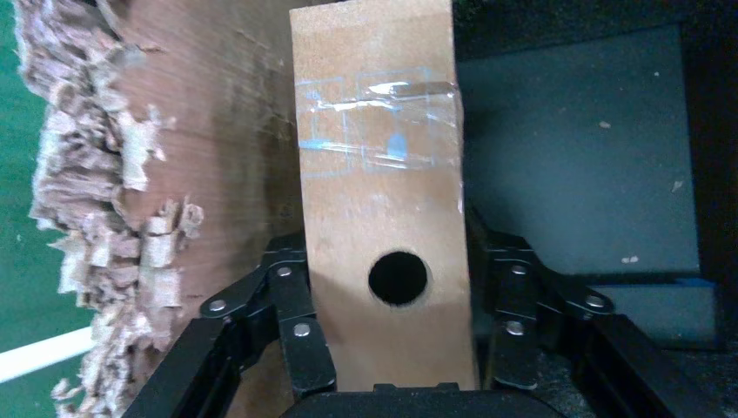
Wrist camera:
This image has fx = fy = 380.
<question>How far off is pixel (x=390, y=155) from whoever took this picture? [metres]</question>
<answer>The depth is 0.127 metres.</answer>
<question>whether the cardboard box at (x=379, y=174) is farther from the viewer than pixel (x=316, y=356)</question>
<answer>yes</answer>
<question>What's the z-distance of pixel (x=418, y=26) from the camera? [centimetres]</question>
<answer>12.5 centimetres, roughly.</answer>
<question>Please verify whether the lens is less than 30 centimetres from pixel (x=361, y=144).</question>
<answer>yes</answer>
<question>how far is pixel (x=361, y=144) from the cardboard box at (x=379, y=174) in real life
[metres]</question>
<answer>0.012 metres or so.</answer>
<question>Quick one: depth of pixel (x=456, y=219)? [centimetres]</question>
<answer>Estimated at 12.5 centimetres.</answer>
